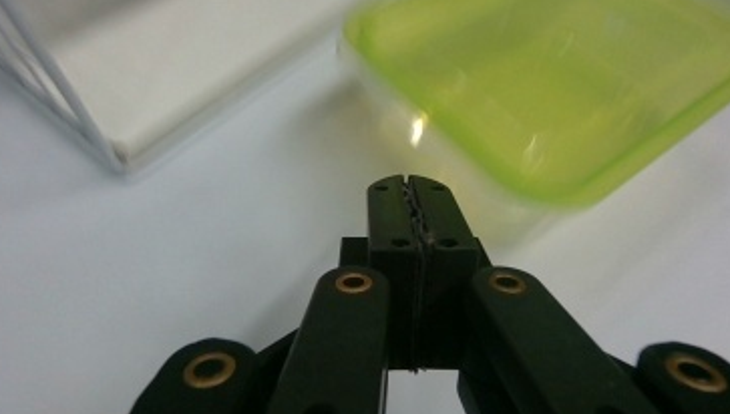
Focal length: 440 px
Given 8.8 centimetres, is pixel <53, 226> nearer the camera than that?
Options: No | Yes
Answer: No
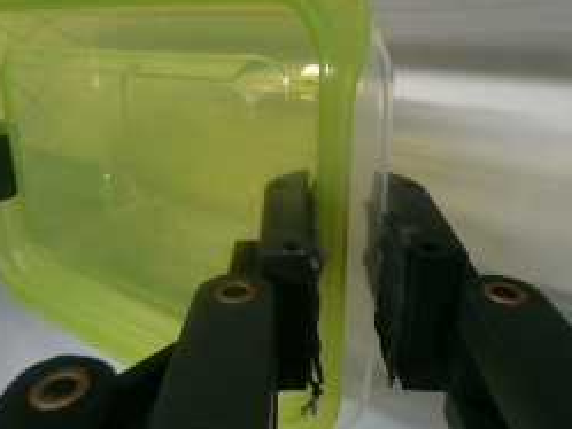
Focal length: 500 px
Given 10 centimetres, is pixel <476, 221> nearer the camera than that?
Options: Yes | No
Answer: No
